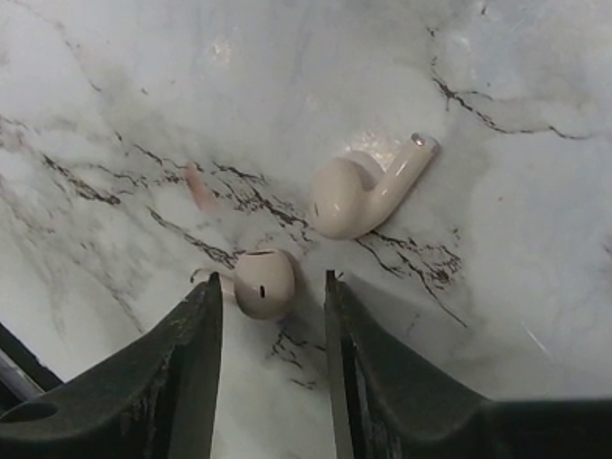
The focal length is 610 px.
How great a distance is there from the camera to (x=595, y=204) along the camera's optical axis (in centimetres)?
12.4

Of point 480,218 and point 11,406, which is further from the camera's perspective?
point 11,406

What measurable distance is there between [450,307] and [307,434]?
0.057 m

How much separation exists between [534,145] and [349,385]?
0.215ft

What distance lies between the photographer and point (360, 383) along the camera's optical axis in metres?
0.089

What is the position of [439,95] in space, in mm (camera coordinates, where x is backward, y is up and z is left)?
(-131, 29, -29)

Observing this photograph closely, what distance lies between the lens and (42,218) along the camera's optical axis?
0.190 metres

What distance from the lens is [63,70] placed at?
0.565ft

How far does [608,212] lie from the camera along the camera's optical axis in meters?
0.123

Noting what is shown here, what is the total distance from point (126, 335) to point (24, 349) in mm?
52

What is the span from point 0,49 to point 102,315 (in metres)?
0.086

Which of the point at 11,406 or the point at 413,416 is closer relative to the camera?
the point at 413,416

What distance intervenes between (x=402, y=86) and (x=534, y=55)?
0.028 m

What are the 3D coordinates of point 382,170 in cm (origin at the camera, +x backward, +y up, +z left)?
(-14.0, 1.4, -1.7)

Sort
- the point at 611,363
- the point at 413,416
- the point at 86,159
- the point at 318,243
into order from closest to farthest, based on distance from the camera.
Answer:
the point at 413,416
the point at 611,363
the point at 318,243
the point at 86,159

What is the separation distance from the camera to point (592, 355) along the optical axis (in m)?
0.131

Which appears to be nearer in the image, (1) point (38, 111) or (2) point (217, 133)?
(2) point (217, 133)

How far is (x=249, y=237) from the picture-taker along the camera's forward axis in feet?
0.523

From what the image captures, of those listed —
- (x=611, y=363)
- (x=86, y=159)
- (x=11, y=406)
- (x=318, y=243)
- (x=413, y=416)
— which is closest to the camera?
(x=413, y=416)

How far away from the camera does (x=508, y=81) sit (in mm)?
125

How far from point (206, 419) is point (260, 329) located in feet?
0.144

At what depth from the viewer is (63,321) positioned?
0.197 meters

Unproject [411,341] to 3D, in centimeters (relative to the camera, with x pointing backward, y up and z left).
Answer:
(-14.8, -2.7, -2.5)
